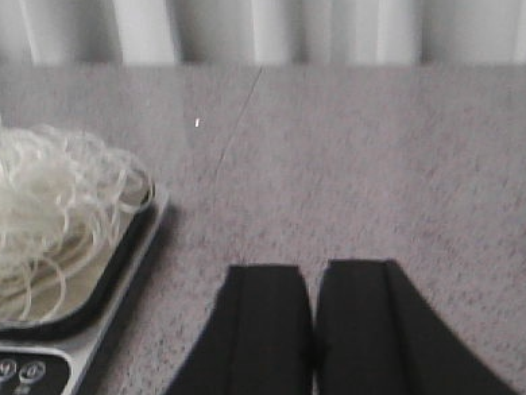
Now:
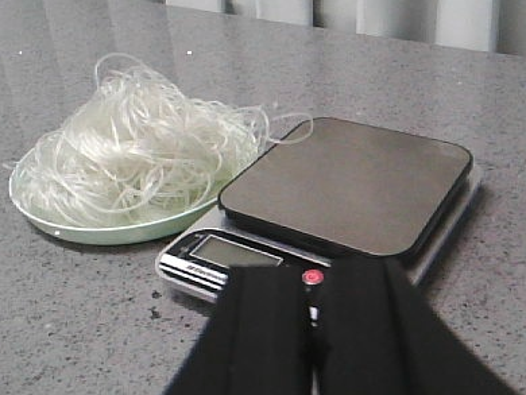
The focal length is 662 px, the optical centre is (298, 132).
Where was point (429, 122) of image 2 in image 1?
[118, 148]
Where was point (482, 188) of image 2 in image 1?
[173, 208]
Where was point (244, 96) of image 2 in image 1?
out of view
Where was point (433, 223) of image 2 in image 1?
[114, 263]
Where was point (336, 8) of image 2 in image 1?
[6, 39]
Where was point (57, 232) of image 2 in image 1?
out of view
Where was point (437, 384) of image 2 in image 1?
on the gripper
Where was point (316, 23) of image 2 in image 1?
out of view
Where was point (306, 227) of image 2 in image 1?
out of view
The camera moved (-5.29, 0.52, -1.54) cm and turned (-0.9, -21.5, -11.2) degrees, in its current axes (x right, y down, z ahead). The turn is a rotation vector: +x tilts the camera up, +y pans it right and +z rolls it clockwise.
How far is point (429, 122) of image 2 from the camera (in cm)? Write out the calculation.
Same point in image 1: (118, 148)
Lens distortion: small
Without the rotation = (118, 148) rotated by (0.9, 21.5, 11.2) degrees = (371, 127)
Shift in x = 371 − 429 = -58 px
Pixels from centre = 371 − 298 = 73 px
Depth = (focal length × move right − pixels from centre × move ahead) ÷ shift = (662 × (-5.29) − 73 × (-1.54)) ÷ (-58) = (-3501.98 − (-112.42)) ÷ (-58) = -3389.56 ÷ (-58) = 58.4 cm
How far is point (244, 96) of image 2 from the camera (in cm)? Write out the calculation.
Same point in image 1: out of view, so can't triangulate
Estimated depth ≈ 65.9 cm
